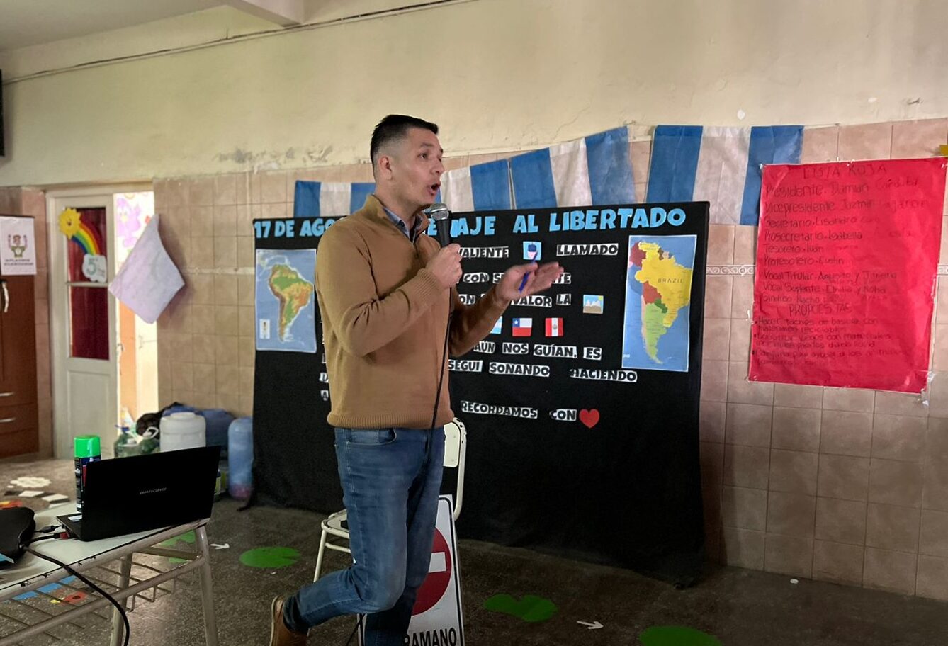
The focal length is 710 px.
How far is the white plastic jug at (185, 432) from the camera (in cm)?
426.6
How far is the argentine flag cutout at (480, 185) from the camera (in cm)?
375.6
